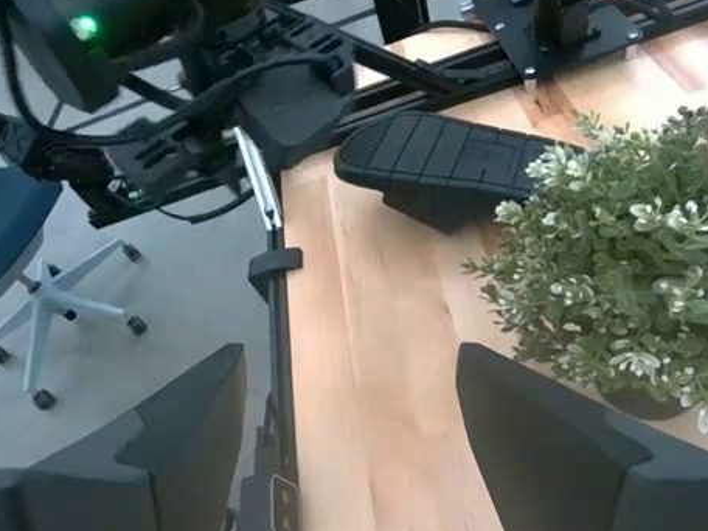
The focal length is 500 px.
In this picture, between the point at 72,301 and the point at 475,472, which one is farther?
the point at 72,301

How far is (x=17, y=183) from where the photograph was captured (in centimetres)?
152.3

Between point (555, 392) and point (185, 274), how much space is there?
188.4 centimetres

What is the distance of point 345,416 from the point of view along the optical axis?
42.0cm

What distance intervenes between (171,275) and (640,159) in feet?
5.999

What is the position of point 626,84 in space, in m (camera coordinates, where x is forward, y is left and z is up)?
(0.558, -0.287, 0.191)

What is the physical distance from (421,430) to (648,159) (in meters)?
0.254

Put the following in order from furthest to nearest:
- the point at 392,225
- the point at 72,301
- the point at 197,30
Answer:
the point at 72,301 > the point at 392,225 > the point at 197,30

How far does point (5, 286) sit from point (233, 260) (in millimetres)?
732

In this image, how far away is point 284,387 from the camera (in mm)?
452

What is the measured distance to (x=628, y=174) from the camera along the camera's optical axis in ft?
0.765

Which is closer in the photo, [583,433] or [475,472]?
[583,433]

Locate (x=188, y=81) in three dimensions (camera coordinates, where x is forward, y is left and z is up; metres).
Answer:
(0.296, 0.100, 0.111)

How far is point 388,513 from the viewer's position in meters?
0.366

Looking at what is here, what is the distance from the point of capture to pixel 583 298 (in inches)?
9.33

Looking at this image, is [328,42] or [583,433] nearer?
[583,433]

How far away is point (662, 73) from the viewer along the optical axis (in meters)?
0.554

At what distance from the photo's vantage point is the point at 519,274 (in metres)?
0.278

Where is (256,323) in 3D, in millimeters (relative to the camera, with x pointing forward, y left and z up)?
(1609, 318, -189)

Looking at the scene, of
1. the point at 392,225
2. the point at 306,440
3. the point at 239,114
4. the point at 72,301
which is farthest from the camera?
the point at 72,301

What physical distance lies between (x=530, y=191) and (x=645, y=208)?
0.751 feet

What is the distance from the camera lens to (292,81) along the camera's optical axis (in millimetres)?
301

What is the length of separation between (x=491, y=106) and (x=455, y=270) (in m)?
0.234
